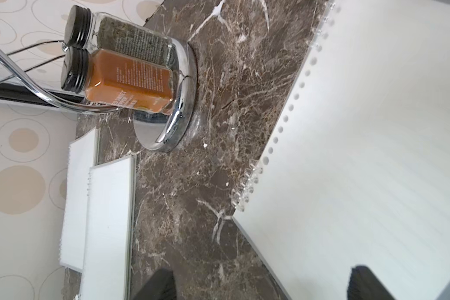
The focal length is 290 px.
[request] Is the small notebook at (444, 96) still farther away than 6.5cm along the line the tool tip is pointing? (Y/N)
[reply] Y
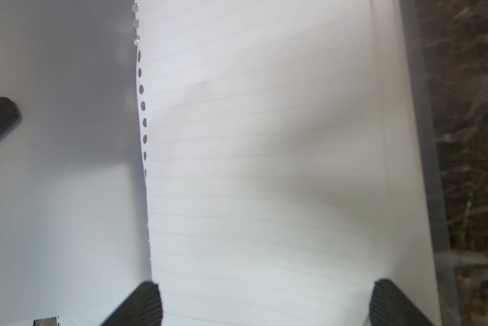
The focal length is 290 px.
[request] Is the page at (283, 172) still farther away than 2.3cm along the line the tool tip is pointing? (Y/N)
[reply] Y
